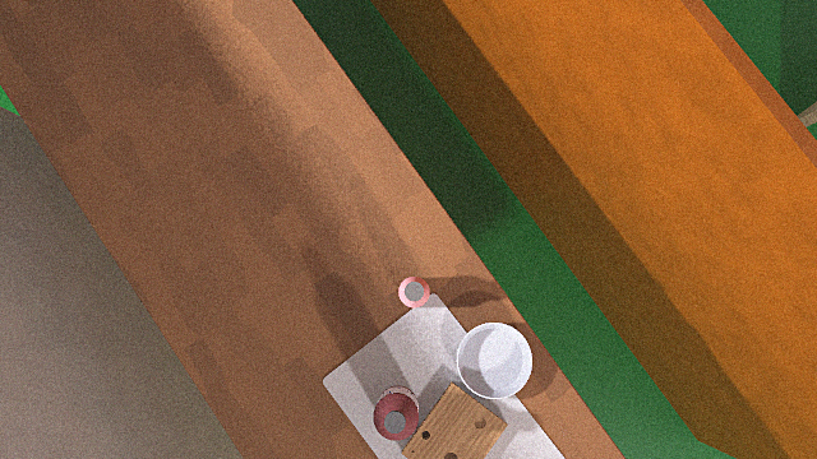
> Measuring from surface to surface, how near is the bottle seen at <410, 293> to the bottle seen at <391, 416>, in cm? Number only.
12.9
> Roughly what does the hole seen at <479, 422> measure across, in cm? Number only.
1.9
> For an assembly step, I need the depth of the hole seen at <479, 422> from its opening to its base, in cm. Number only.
0.7
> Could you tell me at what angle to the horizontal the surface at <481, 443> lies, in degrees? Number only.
0
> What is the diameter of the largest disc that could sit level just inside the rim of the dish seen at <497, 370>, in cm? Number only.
11.7
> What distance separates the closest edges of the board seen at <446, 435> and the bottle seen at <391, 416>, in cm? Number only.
1.3
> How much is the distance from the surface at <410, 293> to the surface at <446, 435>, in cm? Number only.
24.4
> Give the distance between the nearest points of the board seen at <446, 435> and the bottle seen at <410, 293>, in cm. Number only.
13.2
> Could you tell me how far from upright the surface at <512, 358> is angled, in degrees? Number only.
90
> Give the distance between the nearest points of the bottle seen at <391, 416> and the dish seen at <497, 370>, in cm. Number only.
7.9
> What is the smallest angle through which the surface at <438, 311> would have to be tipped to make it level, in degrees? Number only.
1
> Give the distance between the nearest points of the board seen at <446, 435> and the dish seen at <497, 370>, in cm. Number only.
0.9
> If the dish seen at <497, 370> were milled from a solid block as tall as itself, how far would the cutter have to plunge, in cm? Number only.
2.7
